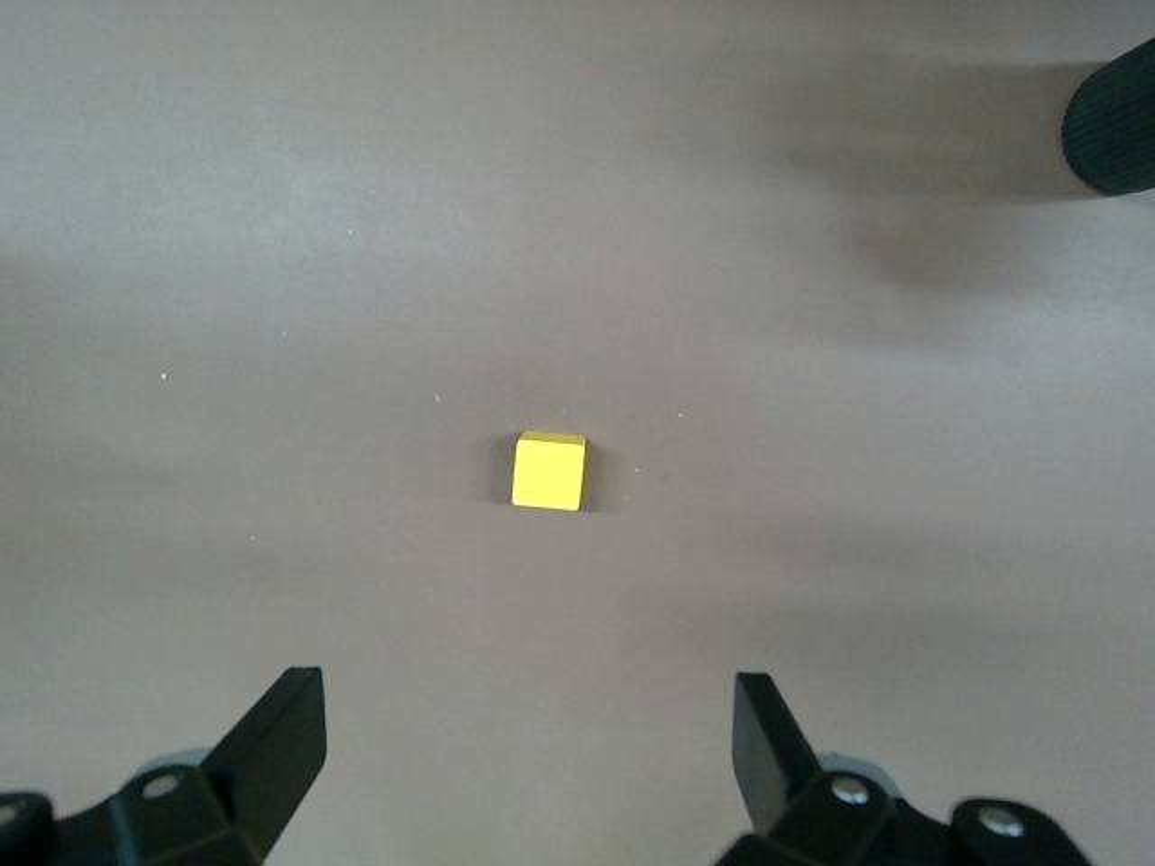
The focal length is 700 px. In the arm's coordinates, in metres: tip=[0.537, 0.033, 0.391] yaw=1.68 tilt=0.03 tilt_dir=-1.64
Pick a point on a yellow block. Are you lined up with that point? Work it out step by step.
Yellow block: at (549, 471)
Spot straight below the gripper: (578, 466)
Error right in the image ≈ -0.022 m
Error up in the image ≈ -0.004 m
Image right, in the arm's axes = (cos(yaw), sin(yaw)) = (cos(1.68), sin(1.68)) = (-0.109, 0.994)
Image up, in the arm's axes = (-sin(yaw), cos(yaw)) = (-0.994, -0.109)
Move = error right × image right + error up × image up = -0.022 × (-0.109, 0.994) + (-0.004) × (-0.994, -0.109) = (0.006, -0.021) m
Goal = tip + move = (0.537, 0.033) + (0.006, -0.021) = (0.543, 0.012) m
Distance to move = √(0.006² + (-0.021)²) = 0.022 m
Lined up (within 0.02 m)? 0.022 ≥ 0.02, so no
